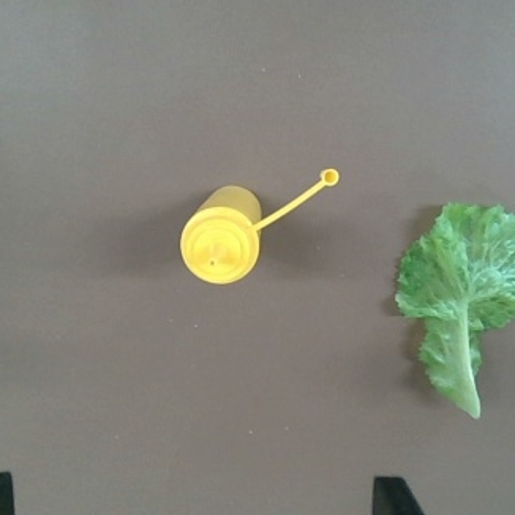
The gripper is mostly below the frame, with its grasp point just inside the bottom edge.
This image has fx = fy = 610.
| wrist-cam fingertip alignment to the lettuce leaf | right 8.0 inches; up 0.8 inches |
| forward distance from fingertips along the approach axis to the lettuce leaf | 12.9 inches |
